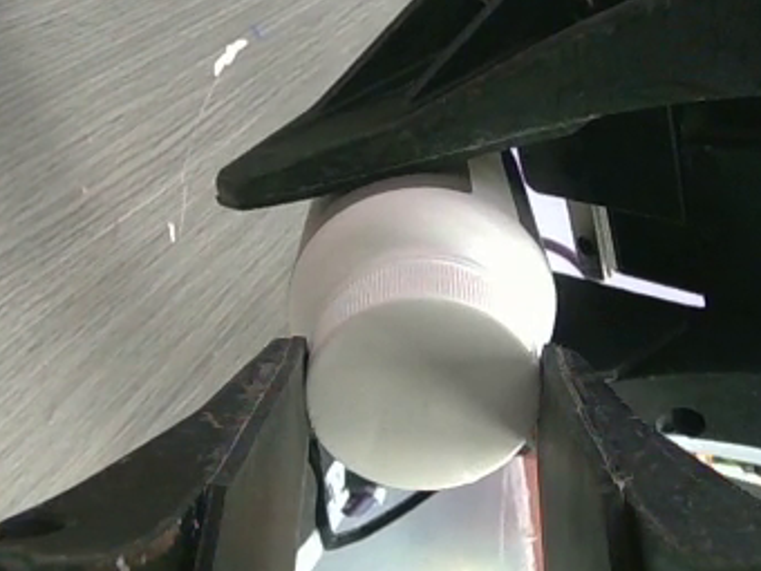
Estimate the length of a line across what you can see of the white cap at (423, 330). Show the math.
Physical size ≈ 5.2 cm
Edges: (423, 182), (423, 489)
Apparent size = 489 - 182 = 307 px
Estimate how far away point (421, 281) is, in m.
0.14
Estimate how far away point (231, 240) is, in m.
0.41
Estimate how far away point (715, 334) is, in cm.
18.3
